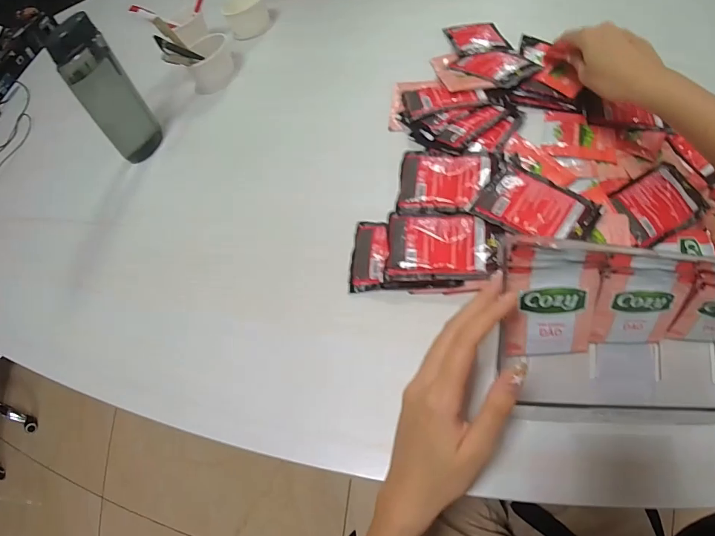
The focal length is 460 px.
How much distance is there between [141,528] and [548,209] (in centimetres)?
130.5

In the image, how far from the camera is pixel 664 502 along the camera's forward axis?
24.1 centimetres

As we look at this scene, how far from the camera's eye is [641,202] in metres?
0.336

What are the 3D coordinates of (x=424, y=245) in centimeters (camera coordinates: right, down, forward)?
(5.3, -1.8, 36.1)

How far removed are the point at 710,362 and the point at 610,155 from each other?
21.4 centimetres

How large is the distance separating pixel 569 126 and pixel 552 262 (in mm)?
204

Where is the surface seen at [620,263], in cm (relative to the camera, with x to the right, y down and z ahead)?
(16.8, -0.5, 25.9)

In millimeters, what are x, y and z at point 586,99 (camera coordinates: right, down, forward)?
(227, -181, 406)

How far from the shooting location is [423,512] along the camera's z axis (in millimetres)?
256

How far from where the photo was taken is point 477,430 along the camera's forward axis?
0.792 ft

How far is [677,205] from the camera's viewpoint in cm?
32.6

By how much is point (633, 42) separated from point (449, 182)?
20.5 centimetres

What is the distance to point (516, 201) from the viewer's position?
35.6cm

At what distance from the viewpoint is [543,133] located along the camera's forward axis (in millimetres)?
414

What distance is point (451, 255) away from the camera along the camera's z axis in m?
0.353

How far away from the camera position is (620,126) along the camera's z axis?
1.270 ft
